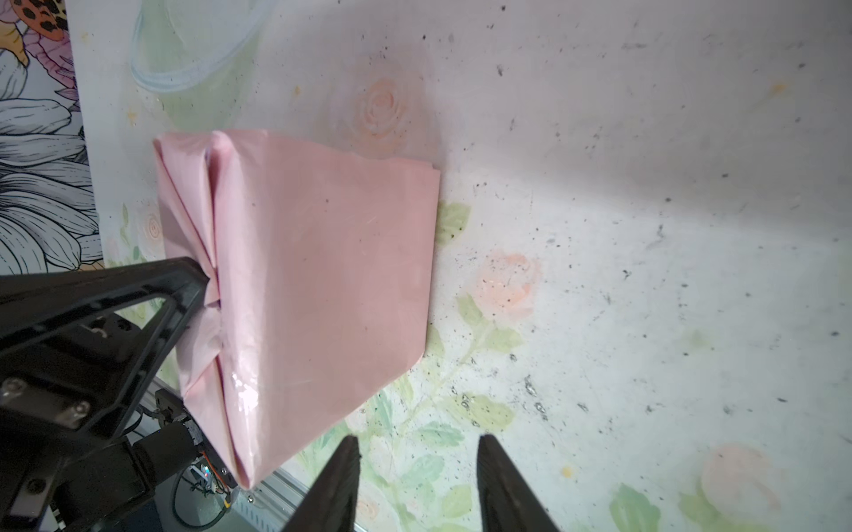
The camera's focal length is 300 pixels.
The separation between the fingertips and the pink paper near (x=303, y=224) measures 89 mm.
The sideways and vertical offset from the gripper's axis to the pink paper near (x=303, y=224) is 45 mm to the left and 53 mm up.
